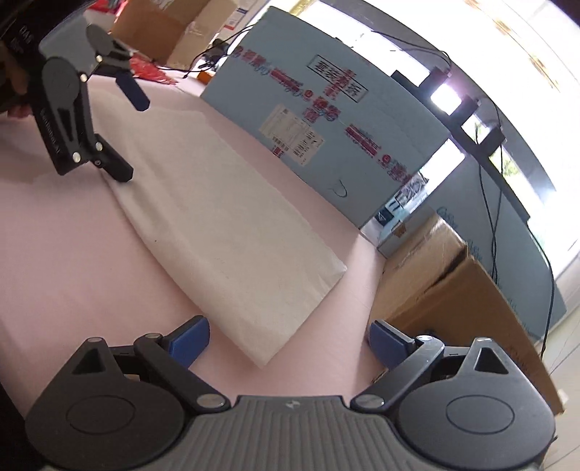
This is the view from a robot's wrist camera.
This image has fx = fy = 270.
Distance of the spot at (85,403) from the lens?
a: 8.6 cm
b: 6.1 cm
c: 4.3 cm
c
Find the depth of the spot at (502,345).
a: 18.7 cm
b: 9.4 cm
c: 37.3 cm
a
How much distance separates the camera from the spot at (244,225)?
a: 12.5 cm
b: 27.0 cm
b
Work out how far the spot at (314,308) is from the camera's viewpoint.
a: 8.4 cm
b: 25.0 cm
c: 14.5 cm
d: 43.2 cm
b
